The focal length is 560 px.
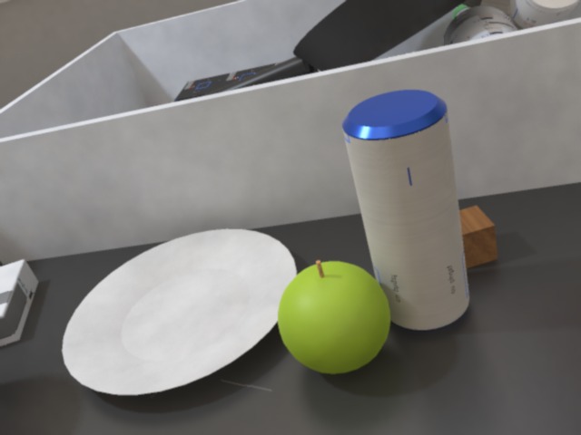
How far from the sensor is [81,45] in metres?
1.555

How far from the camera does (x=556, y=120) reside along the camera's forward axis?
398 millimetres

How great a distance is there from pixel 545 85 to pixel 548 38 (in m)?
0.032

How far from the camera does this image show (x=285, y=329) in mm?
305

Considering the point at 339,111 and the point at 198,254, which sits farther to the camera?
the point at 198,254

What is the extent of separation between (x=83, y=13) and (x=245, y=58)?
170.7 centimetres

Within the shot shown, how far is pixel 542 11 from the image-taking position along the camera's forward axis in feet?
1.580

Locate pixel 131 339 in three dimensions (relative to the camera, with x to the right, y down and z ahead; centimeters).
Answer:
(-11.1, 8.5, 39.1)

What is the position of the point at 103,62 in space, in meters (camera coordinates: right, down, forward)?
(-0.254, -0.211, 0.761)

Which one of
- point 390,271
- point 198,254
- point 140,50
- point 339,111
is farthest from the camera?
point 140,50

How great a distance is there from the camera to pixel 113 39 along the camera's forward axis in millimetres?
798

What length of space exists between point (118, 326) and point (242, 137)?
169 mm

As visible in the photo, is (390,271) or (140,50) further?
(140,50)

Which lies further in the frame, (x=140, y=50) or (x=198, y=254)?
(x=140, y=50)

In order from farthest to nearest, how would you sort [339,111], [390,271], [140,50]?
[140,50] > [339,111] > [390,271]

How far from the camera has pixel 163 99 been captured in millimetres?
857

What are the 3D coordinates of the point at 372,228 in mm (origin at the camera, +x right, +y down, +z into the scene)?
(45, 6, 305)

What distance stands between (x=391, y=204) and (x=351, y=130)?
0.043 m

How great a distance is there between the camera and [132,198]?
0.484 metres

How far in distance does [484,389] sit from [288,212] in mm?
228

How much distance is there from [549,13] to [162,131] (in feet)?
1.124

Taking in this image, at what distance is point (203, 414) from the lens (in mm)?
322

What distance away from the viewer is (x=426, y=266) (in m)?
0.304
